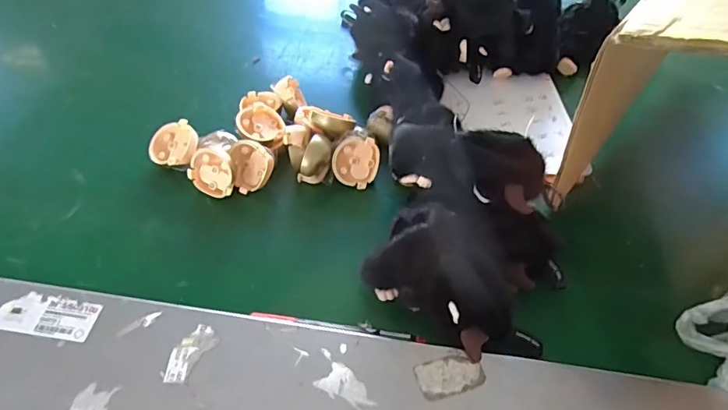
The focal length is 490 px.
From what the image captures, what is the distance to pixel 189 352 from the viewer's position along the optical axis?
0.364 meters

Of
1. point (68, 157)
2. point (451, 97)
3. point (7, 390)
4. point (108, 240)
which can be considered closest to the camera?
point (7, 390)

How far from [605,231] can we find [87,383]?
462mm

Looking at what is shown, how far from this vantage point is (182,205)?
0.483m

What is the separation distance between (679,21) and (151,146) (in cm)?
46.9

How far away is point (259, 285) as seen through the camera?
446mm

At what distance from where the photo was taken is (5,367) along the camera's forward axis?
35.4 cm

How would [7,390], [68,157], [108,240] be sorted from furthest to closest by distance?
1. [68,157]
2. [108,240]
3. [7,390]

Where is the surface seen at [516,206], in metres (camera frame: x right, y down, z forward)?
(0.129, 0.001, 0.415)

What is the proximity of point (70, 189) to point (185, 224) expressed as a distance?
0.418 ft

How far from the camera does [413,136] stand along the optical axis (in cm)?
44.9

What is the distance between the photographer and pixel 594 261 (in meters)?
0.461

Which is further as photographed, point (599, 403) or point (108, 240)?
point (108, 240)

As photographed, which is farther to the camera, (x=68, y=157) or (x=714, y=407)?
(x=68, y=157)

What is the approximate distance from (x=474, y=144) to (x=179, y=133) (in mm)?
304

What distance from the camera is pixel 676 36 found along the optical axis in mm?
311

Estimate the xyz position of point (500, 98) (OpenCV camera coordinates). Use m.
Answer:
(0.164, -0.128, 0.590)

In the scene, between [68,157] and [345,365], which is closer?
[345,365]

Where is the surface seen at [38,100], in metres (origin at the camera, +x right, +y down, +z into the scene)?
(-0.385, -0.124, 0.580)

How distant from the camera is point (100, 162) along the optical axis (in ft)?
1.703

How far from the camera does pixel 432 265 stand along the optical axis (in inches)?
15.13

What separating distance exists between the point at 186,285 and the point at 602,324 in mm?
372

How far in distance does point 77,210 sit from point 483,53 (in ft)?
1.563
